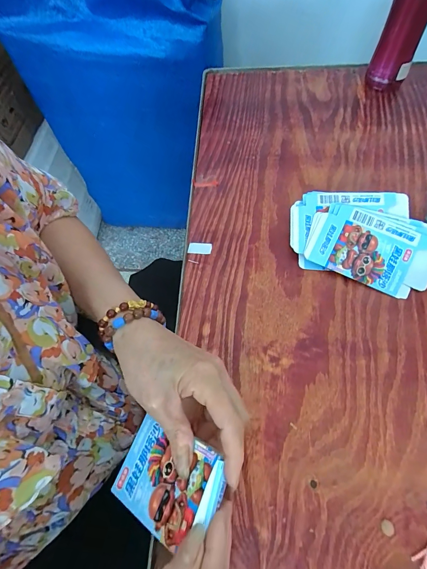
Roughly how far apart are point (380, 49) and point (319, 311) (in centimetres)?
48.7

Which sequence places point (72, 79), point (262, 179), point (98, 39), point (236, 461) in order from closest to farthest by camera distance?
point (236, 461) → point (262, 179) → point (98, 39) → point (72, 79)

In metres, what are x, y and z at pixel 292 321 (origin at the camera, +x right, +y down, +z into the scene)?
(0.095, 0.043, 0.340)

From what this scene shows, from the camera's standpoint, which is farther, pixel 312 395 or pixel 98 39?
pixel 98 39

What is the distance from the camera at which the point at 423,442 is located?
10.76 inches

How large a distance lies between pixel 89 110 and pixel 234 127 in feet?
1.685

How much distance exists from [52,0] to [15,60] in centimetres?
16.6

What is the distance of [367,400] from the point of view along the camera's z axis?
29.5 cm

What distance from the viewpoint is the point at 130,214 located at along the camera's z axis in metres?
1.185

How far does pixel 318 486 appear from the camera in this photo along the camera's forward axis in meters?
0.270

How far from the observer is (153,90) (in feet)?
2.405

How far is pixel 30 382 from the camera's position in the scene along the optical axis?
0.228 m

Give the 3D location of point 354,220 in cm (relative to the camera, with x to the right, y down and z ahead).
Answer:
(17.8, -8.2, 35.0)

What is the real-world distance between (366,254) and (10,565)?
47.6cm

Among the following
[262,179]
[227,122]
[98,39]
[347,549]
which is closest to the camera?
[347,549]

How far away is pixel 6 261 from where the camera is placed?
22.6 centimetres

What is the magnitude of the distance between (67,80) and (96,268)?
0.694 meters

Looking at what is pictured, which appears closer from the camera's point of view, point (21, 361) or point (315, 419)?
point (21, 361)

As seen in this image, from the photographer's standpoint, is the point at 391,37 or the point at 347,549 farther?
the point at 391,37

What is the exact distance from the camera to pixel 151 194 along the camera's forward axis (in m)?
1.070

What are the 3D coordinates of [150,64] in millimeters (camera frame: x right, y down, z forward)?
(-143, -510, 660)

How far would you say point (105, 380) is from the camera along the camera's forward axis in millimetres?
344

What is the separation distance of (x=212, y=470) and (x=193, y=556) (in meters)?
0.046
